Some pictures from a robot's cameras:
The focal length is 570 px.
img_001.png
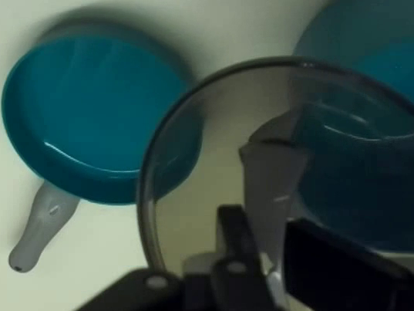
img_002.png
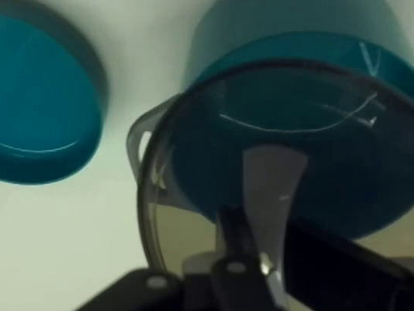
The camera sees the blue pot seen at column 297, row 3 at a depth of 229 mm.
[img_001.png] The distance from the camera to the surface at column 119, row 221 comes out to 383 mm.
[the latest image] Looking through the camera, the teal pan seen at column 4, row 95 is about 327 mm away.
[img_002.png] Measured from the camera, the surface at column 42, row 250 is 410 mm away.
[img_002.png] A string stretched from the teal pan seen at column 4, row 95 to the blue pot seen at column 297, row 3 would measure 185 mm.
